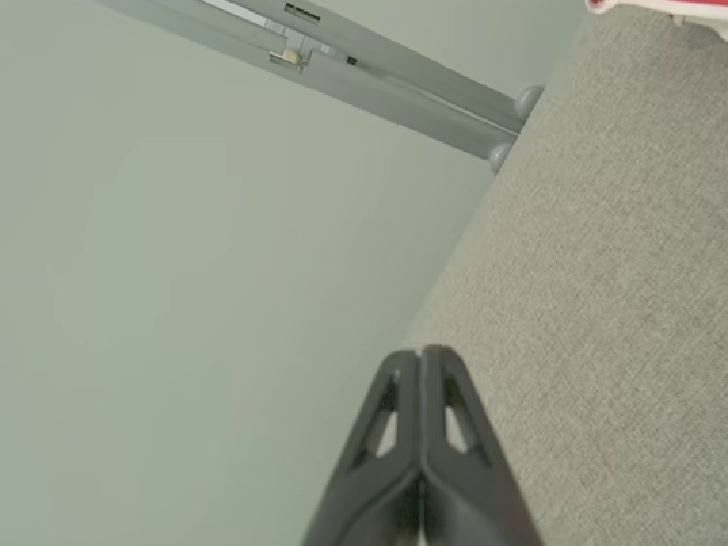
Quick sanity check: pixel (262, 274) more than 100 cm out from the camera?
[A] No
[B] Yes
[A]
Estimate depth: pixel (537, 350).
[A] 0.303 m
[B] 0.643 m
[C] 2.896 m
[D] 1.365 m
[A]
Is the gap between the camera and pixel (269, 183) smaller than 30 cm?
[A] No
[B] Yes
[A]
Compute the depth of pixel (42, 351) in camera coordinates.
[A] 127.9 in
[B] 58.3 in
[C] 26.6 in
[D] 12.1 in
[C]
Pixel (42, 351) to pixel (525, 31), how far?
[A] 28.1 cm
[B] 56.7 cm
[B]
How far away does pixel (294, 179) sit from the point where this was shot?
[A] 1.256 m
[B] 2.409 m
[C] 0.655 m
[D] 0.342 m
[C]
